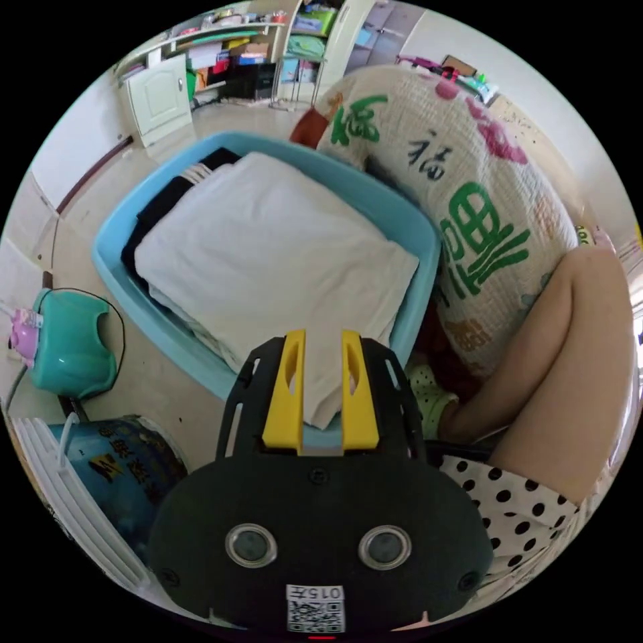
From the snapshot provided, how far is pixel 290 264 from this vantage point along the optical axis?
260 millimetres

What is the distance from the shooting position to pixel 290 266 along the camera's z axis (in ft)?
0.853

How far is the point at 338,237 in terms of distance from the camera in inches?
10.63

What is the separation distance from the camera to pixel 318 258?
262mm
